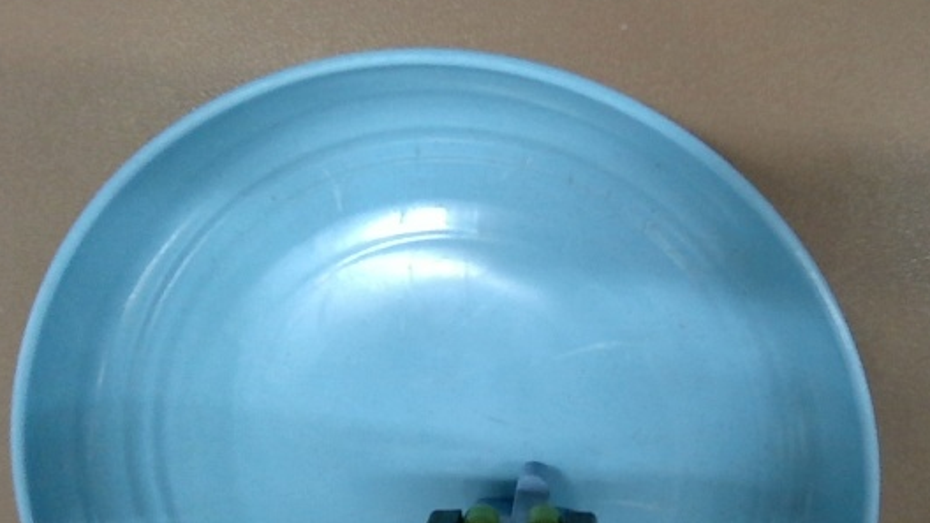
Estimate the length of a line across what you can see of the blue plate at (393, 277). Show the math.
Real size ≈ 18.5 cm
Edge pixels: (18, 369), (853, 347)
Size in the image = √((853 - 18)² + (369 - 347)²) = 835 px
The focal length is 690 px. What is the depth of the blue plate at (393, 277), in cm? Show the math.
Depth = focal length · real size / size in the image = 690 · 18.5 / 835 = 15.3 cm
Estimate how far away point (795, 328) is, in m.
0.152
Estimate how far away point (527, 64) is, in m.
0.136
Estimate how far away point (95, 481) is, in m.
0.170
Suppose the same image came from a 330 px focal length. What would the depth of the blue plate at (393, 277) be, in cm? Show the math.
Depth = focal length · real size / size in the image = 330 · 18.5 / 835 = 7.3 cm
